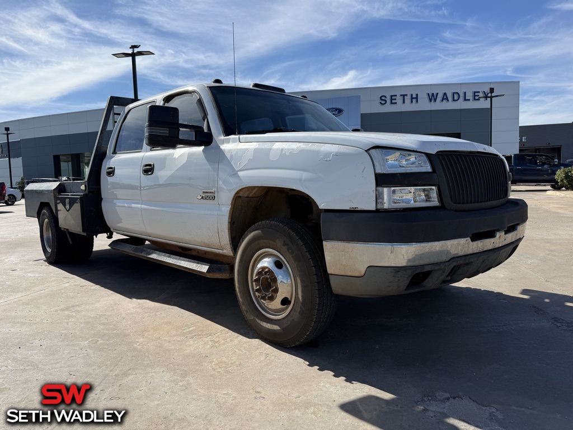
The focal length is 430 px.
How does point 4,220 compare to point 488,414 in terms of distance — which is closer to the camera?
point 488,414

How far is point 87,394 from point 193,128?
6.44 feet

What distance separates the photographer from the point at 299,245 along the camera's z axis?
269 centimetres

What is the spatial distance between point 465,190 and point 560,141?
2306 inches

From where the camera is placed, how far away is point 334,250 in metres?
2.56

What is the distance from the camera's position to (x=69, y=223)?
5270 mm

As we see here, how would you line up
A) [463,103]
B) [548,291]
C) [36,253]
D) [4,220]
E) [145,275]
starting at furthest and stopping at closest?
[463,103], [4,220], [36,253], [145,275], [548,291]

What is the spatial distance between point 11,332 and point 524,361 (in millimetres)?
3675

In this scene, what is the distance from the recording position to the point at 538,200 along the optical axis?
576 inches

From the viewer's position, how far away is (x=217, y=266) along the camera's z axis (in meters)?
3.42

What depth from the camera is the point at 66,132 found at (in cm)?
4194

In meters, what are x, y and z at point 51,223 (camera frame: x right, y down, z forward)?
(-3.16, 0.11, 5.80)

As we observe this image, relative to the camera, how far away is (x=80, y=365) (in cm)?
274

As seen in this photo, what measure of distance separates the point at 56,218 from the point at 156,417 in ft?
14.7

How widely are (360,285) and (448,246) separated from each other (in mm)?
561

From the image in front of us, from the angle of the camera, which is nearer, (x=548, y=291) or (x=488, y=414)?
(x=488, y=414)

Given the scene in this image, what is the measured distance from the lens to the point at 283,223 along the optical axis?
2.83 m

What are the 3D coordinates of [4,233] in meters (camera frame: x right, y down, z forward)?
(-6.29, 0.42, 9.66)

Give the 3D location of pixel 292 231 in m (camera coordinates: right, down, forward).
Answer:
(0.04, 0.10, 2.74)

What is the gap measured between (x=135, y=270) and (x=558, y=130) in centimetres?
5821

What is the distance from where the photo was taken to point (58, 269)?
18.7 ft

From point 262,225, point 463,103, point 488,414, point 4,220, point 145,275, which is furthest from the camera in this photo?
point 463,103

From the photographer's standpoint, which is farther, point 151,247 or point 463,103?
point 463,103
